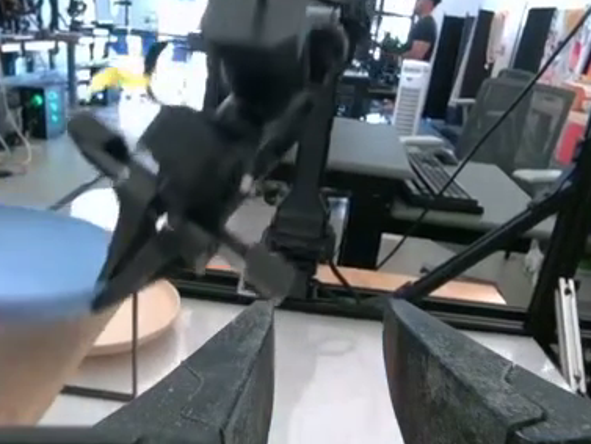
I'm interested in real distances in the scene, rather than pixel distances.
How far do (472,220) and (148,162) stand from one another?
2.699 ft

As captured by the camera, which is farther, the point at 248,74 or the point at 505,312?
the point at 505,312

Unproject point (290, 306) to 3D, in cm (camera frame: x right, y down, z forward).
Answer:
(-0.7, 12.2, 72.5)

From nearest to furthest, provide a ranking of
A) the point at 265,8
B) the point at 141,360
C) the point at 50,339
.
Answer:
1. the point at 265,8
2. the point at 50,339
3. the point at 141,360

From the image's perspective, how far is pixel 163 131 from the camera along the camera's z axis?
0.308 m

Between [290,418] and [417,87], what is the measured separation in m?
2.919

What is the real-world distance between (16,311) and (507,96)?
310.0 centimetres

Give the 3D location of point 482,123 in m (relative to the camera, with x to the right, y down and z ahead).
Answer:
(1.089, -0.576, 3.009)

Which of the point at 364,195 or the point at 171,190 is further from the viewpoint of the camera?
the point at 364,195

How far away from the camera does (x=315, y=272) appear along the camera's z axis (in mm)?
744

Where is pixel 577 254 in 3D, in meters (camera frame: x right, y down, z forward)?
(0.387, 0.046, 0.699)

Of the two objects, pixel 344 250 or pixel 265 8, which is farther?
pixel 344 250

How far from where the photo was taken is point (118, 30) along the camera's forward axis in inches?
176.69

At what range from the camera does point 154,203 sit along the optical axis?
322mm

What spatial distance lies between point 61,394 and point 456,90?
5.202 metres

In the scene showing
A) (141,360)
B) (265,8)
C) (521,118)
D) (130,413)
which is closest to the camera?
(130,413)

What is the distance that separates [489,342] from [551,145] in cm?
215.7

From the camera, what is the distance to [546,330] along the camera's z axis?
0.726m

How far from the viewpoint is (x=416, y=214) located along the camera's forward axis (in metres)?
1.024

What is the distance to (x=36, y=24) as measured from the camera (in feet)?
13.794

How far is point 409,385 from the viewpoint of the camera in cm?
8.8

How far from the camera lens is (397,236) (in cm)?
105.6

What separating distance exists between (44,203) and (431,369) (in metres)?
3.266
